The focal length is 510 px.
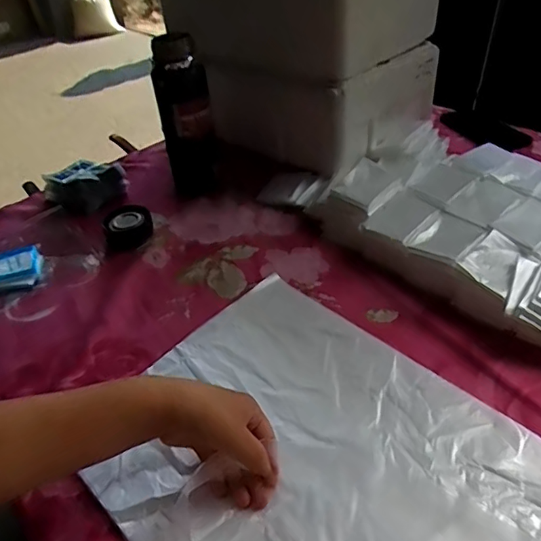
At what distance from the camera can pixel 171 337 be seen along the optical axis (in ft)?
1.866

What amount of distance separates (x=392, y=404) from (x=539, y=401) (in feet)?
0.453

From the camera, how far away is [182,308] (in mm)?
610

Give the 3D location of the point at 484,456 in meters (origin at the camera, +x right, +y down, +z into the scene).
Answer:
(0.185, 0.161, 0.439)

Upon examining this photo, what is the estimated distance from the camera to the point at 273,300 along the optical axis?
1.960 ft

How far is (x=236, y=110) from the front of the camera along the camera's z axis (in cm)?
76.6

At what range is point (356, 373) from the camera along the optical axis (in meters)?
0.513

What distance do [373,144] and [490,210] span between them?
0.227 metres

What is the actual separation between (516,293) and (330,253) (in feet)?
0.738

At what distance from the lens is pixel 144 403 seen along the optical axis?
0.375 m

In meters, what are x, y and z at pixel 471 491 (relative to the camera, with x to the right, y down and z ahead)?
(0.164, 0.180, 0.415)

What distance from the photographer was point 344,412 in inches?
18.93

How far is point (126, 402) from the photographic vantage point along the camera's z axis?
369mm

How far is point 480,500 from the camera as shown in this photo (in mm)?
408

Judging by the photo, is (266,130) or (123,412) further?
(266,130)

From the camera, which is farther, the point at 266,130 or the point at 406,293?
the point at 266,130

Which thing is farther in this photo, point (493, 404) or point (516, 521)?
point (493, 404)

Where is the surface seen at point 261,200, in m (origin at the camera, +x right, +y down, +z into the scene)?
(-0.014, -0.104, 0.755)

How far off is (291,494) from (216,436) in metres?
0.082

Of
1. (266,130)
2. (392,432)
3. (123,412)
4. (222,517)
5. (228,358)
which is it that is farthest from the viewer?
(266,130)

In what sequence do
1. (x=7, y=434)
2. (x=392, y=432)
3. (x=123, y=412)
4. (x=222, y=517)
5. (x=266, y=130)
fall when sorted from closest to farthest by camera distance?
(x=7, y=434) → (x=123, y=412) → (x=222, y=517) → (x=392, y=432) → (x=266, y=130)

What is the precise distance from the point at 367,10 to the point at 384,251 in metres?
0.322

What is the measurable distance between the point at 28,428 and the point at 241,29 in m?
0.575
